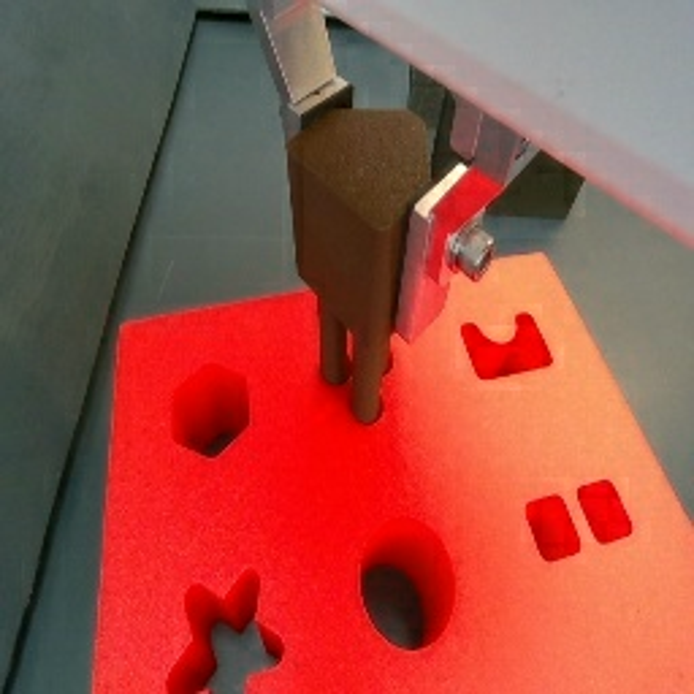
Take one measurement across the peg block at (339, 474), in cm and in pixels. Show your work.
Actual span ≈ 23.1 cm
Opposite edges: (109, 474), (662, 474)
Apparent span = 662 − 109 = 553 px
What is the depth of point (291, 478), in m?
0.169
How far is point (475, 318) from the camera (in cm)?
21.5
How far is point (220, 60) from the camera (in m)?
0.402
